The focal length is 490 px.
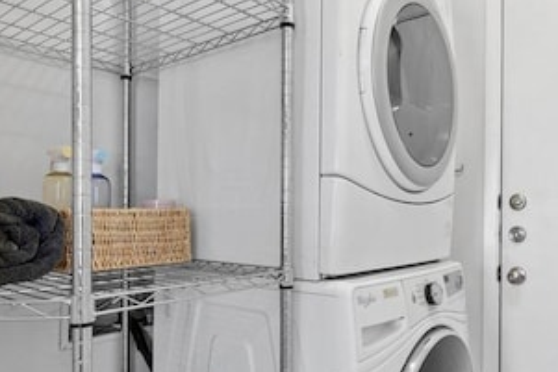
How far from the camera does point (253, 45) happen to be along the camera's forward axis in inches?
49.5

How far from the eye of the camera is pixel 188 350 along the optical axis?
4.39ft

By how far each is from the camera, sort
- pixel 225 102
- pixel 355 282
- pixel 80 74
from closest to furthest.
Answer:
1. pixel 80 74
2. pixel 355 282
3. pixel 225 102

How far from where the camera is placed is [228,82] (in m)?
1.31

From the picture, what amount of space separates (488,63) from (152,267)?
148 cm

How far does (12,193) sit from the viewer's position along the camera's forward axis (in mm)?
1336

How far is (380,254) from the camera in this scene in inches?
46.6

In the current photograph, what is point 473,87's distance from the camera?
1968 mm

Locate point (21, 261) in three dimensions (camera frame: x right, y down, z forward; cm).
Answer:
(-42, 13, 87)

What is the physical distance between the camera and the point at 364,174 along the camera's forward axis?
3.67 feet

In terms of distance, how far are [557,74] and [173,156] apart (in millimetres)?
1387

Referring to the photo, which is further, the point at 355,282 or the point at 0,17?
the point at 0,17

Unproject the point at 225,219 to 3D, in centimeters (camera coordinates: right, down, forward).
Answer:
(-13, 9, 130)

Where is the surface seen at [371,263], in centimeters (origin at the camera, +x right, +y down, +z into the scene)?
(23, 19, 116)

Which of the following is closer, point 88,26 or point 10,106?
point 88,26

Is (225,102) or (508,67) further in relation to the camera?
(508,67)

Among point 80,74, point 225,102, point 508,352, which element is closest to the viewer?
point 80,74

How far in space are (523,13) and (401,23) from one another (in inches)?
35.3

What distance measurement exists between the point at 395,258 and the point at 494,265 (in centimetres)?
83

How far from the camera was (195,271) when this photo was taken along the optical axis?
1258 mm

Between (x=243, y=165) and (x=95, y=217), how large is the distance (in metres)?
0.36

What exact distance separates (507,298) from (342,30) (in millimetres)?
1290

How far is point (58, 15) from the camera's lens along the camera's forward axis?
139 centimetres
